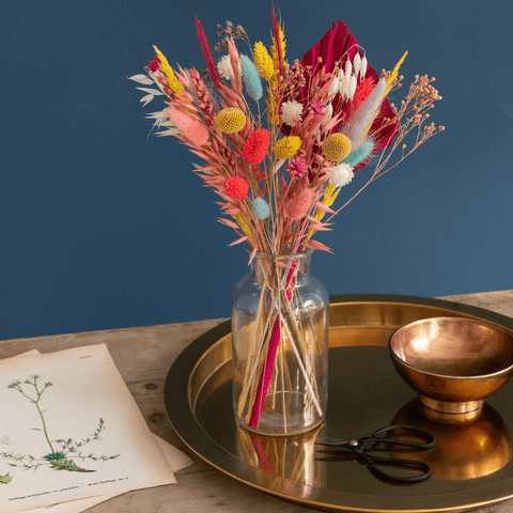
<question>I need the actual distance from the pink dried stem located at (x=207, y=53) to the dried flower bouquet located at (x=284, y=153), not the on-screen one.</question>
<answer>Estimated: 11.9 cm.</answer>
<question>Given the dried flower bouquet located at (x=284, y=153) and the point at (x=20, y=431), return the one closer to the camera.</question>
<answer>The dried flower bouquet located at (x=284, y=153) is in front.</answer>
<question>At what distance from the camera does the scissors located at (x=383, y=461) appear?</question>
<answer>The depth is 85.7 cm.</answer>
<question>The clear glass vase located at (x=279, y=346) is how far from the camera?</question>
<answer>I'd estimate 89.5 cm.</answer>
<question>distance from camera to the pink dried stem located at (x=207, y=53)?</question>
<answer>Approximately 79.3 cm.</answer>
